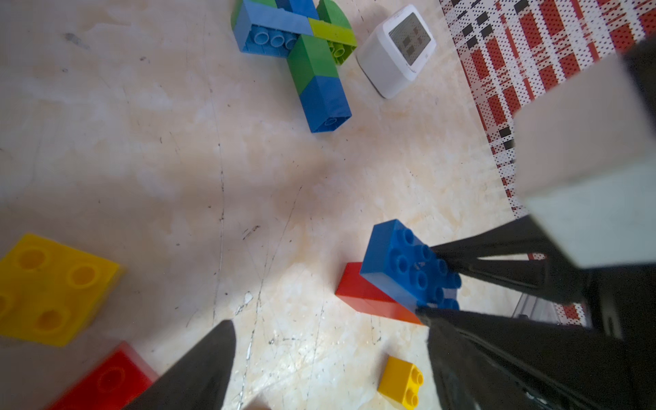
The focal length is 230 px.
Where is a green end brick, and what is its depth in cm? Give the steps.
Pixel: (311, 62)
Edges: (289, 68), (331, 54)
Size in the image = sqrt((331 - 289)^2 + (68 - 54)^2) = 44 px
True size ≈ 4.4 cm
Distance = focal length * true size / size in the image = 230 * 4.4 / 44 = 23.0 cm
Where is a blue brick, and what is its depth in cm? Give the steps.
Pixel: (404, 269)
Edges: (392, 298), (430, 249)
Size in the image = sqrt((430 - 392)^2 + (298 - 249)^2) = 62 px
True size ≈ 3.5 cm
Distance = focal length * true size / size in the image = 230 * 3.5 / 62 = 13.0 cm
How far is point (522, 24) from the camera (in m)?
0.498
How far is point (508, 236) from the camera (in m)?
0.114
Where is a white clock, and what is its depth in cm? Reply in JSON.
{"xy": [397, 49], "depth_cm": 28.1}
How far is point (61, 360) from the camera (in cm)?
11.2
